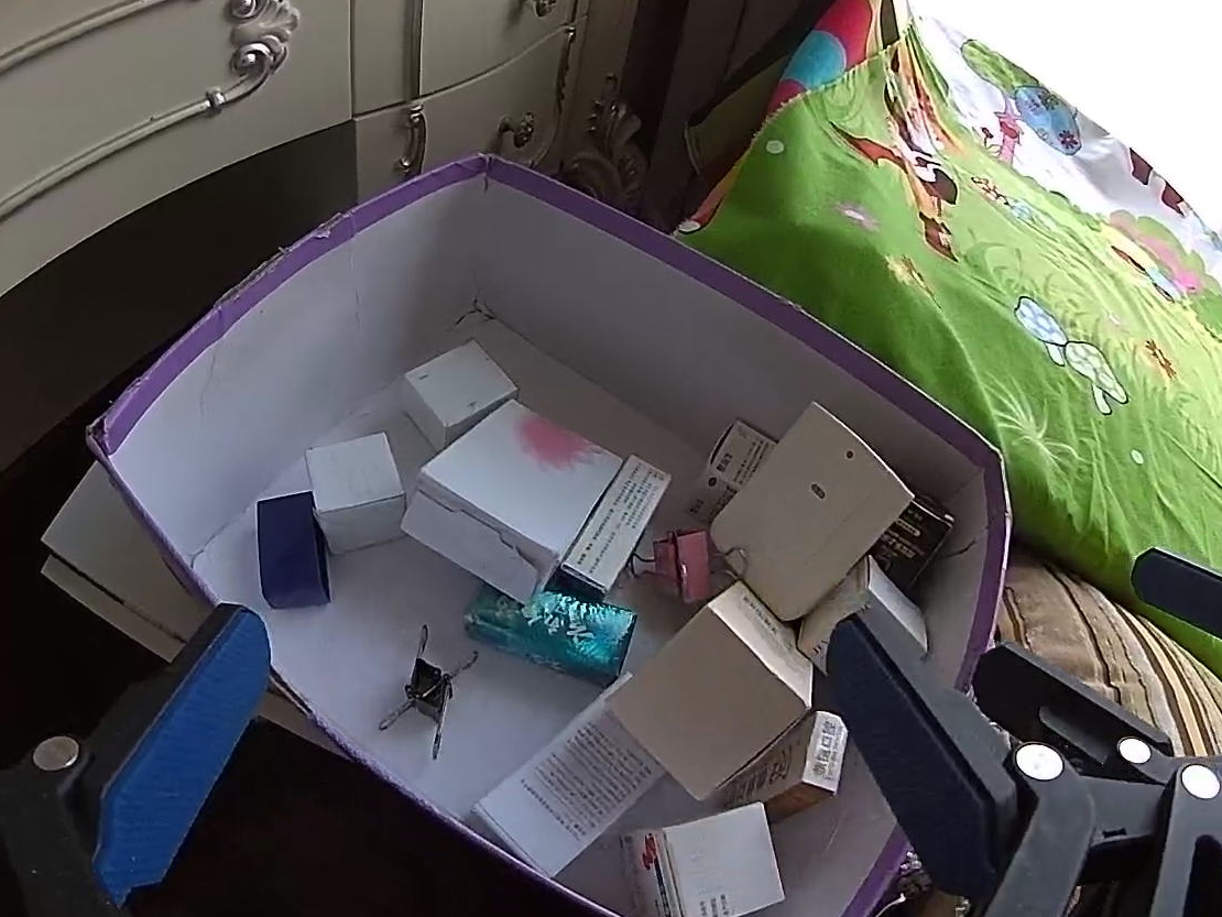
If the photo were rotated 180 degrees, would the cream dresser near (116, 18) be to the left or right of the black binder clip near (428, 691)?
Right
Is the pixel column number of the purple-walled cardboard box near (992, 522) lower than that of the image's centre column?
No
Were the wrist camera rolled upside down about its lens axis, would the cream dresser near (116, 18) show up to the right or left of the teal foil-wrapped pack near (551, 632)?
Right
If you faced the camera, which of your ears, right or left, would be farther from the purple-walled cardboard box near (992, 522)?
Right
